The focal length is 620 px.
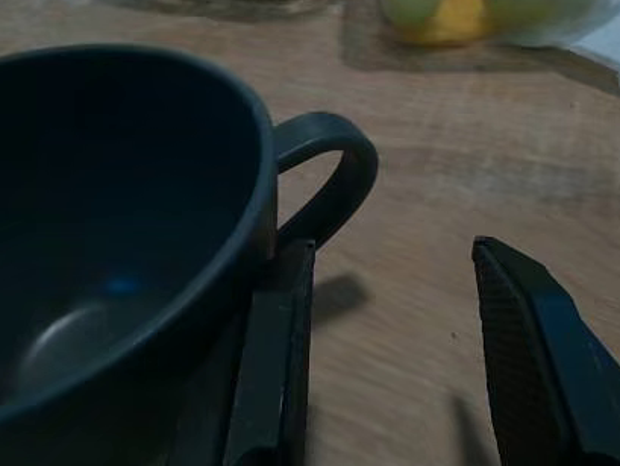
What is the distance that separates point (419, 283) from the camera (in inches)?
6.76

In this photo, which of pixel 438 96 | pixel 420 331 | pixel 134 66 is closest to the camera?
pixel 134 66

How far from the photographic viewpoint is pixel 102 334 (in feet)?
0.504

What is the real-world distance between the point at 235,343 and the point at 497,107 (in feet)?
0.584

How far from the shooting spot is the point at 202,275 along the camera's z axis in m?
0.082

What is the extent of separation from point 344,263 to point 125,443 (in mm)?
103

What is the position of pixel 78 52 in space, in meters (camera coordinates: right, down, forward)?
(-0.052, -0.040, 0.133)

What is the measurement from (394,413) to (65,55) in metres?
0.111

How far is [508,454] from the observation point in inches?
3.40

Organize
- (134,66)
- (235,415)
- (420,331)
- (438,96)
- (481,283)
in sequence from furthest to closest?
(438,96) > (420,331) > (134,66) > (481,283) > (235,415)

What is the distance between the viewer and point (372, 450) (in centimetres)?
14.1

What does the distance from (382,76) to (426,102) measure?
0.086 ft

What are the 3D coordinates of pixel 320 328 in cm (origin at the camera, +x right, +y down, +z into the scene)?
(0.3, 2.5, 16.5)

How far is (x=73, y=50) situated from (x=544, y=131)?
6.26 inches

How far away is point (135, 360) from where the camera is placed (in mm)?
77

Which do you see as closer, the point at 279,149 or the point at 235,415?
the point at 235,415

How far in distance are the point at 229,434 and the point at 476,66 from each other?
0.216 meters

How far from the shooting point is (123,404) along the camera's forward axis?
0.080 meters

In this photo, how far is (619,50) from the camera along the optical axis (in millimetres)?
223

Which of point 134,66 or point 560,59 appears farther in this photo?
point 560,59

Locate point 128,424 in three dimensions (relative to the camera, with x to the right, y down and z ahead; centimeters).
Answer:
(-2.4, 2.5, 8.3)

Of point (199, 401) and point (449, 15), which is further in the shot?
point (449, 15)

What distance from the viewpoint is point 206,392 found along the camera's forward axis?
2.92 inches
